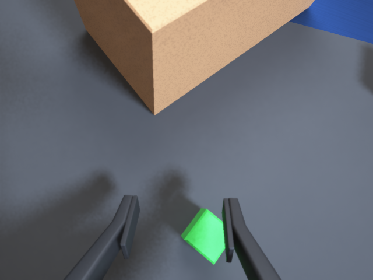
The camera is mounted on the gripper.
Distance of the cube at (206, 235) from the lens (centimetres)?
14.5 cm
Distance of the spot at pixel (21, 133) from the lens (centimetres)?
16.8 cm
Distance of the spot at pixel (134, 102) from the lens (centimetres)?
18.2 cm
